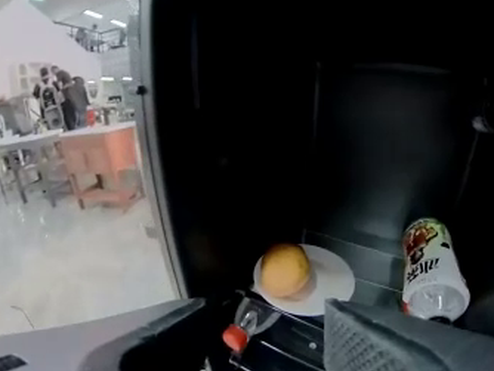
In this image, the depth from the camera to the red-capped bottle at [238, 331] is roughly 29.8 cm.
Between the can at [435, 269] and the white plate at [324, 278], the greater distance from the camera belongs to the white plate.
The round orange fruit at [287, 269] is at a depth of 28.8 cm.
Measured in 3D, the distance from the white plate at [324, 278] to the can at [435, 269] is 16.1 cm.
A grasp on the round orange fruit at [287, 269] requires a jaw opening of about 7.1 cm.
